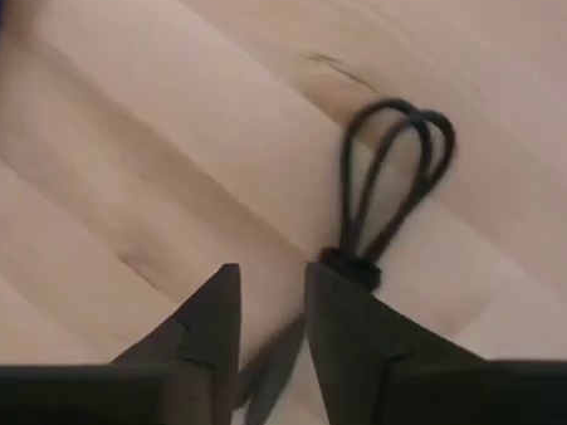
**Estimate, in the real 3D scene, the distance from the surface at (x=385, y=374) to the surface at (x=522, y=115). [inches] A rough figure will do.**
~4 inches.

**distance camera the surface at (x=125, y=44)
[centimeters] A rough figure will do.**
~14 centimeters.

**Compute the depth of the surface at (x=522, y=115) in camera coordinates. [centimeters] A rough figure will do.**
~13 centimeters.

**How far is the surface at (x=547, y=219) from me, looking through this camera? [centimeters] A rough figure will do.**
~13 centimeters.

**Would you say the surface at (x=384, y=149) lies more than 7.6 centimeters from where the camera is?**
Yes.

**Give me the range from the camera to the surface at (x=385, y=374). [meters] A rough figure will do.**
~0.06 meters.

